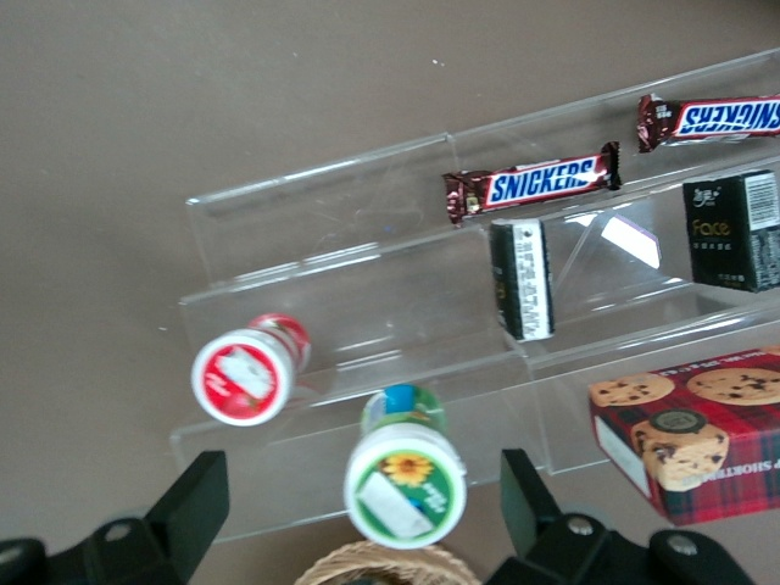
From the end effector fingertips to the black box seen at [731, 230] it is 11 inches.
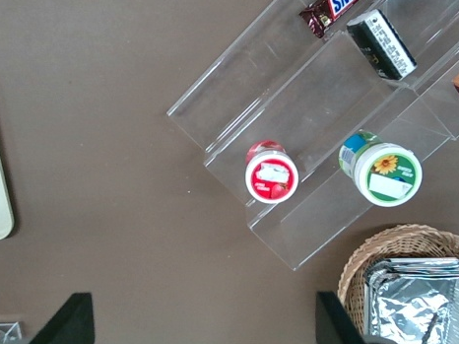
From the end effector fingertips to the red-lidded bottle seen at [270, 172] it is 10 inches.
